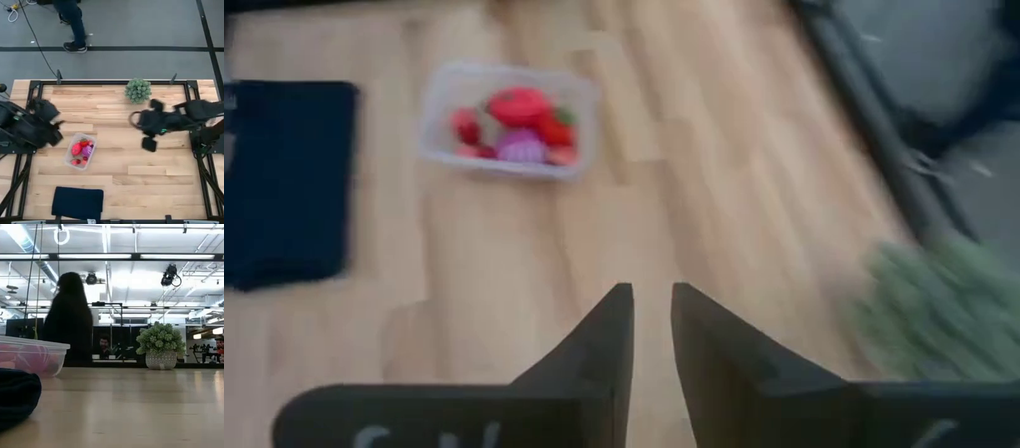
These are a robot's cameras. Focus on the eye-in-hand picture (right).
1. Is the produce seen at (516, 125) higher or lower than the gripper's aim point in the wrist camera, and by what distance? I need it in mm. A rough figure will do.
up by 7 millimeters
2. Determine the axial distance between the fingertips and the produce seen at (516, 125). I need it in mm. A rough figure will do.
340 millimeters
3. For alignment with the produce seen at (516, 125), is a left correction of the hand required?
yes
